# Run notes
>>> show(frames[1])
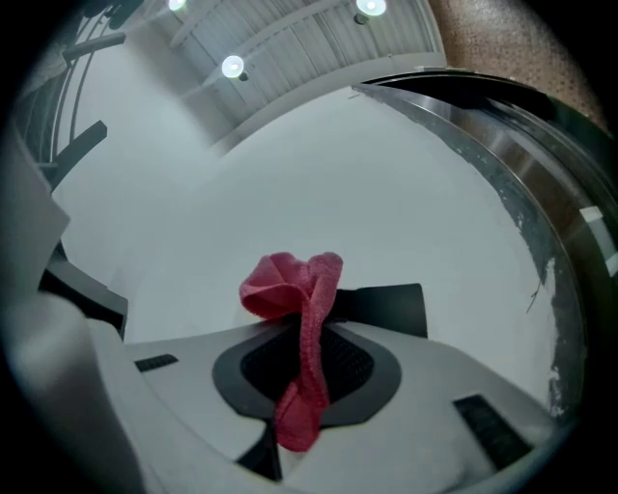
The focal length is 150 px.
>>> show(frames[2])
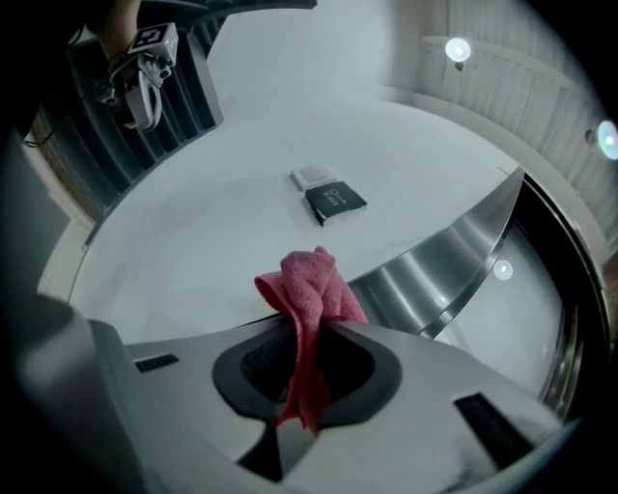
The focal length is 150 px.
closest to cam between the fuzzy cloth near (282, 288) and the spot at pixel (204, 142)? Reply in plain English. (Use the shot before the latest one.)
The fuzzy cloth near (282, 288) sits closer.
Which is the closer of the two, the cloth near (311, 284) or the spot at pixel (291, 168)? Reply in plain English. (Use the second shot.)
Should be the cloth near (311, 284).
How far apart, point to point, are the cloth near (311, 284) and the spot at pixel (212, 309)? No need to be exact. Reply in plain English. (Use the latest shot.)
Close to 156 mm.
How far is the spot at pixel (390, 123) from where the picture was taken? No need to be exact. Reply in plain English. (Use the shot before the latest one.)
Its depth is about 213 mm.
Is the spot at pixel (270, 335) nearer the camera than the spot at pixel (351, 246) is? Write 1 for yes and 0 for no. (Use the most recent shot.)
1
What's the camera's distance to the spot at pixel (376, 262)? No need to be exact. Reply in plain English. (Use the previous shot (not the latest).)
It's about 102 mm away.
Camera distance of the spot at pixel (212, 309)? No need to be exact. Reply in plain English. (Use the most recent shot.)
Approximately 160 mm.
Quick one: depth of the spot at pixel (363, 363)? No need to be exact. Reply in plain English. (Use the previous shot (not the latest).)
The spot at pixel (363, 363) sits about 56 mm away.
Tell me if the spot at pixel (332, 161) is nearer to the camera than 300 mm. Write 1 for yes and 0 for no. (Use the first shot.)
1
